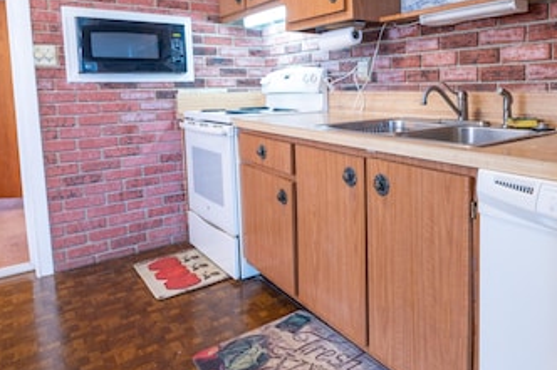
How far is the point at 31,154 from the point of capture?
8.84ft

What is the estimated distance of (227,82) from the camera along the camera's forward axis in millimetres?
3088

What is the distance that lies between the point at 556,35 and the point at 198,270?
219 cm

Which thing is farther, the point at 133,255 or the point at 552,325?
the point at 133,255

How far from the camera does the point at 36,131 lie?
8.73ft

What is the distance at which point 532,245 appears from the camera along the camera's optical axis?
872 mm

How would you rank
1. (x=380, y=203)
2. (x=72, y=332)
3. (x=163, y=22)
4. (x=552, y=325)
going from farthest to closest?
(x=163, y=22) > (x=72, y=332) > (x=380, y=203) > (x=552, y=325)

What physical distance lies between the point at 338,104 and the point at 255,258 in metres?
0.94

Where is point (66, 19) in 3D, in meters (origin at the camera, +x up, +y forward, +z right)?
(0.97, 2.58, -1.17)

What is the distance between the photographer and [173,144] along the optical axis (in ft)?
9.89

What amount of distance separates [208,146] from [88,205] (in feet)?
2.78

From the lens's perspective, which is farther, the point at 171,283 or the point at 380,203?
the point at 171,283

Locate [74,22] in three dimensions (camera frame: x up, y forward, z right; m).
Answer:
(0.95, 2.60, -1.13)

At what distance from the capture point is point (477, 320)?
3.56ft

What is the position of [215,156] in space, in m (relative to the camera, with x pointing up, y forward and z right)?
(0.18, 2.48, -0.32)

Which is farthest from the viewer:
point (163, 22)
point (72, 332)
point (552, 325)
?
point (163, 22)

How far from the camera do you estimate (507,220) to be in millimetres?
916

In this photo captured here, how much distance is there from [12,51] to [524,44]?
8.64 ft

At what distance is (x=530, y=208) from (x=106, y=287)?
230cm

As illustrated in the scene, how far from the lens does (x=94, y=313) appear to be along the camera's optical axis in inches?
91.4

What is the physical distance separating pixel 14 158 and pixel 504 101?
14.8ft

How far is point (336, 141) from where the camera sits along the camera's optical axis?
1.48 m
